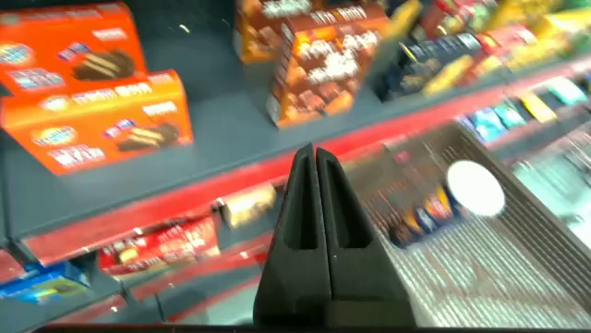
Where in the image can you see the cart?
[500, 268]

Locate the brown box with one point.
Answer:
(322,68)

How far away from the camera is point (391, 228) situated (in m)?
0.544
